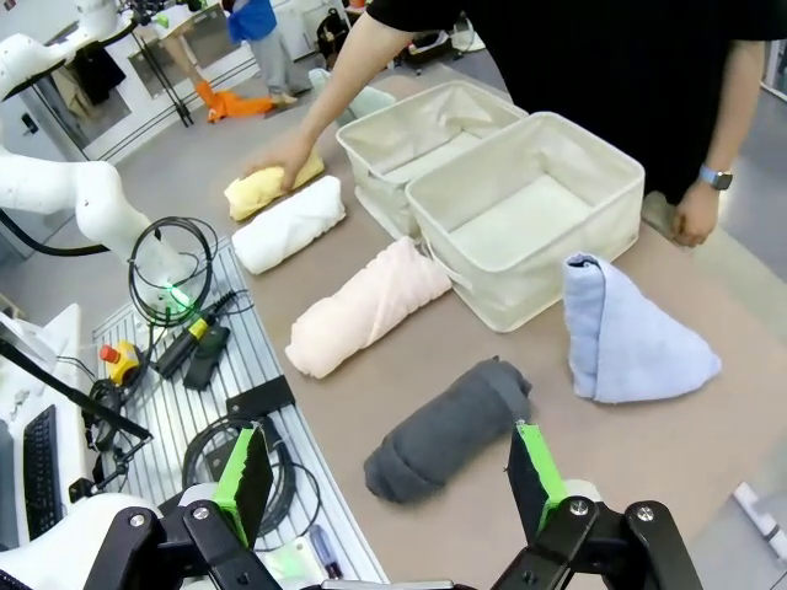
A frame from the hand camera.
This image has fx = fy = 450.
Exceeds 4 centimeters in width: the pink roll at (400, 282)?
Yes.
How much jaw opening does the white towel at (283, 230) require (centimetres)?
It's about 8.8 centimeters across.
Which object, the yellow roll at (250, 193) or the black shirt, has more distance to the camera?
Looks like the yellow roll.
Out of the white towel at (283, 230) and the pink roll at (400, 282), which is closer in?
The nearer one is the pink roll.
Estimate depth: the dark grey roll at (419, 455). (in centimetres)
The dark grey roll at (419, 455) sits about 45.1 centimeters away.
